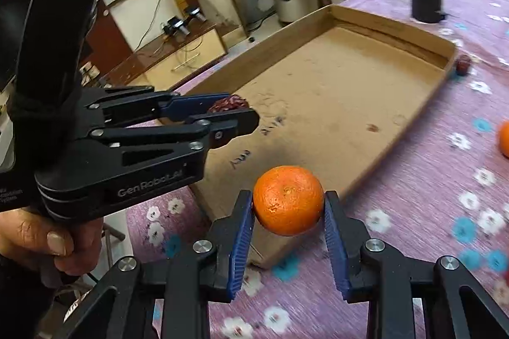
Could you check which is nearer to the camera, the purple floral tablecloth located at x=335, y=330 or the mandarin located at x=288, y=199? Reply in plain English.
Checking the purple floral tablecloth located at x=335, y=330 against the mandarin located at x=288, y=199, the one with less depth is the mandarin.
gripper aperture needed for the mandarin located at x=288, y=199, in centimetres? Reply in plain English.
The mandarin located at x=288, y=199 measures 3.1 cm across.
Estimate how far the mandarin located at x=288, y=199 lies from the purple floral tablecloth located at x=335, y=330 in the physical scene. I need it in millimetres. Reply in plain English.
The straight-line distance between the purple floral tablecloth located at x=335, y=330 and the mandarin located at x=288, y=199 is 115 mm.
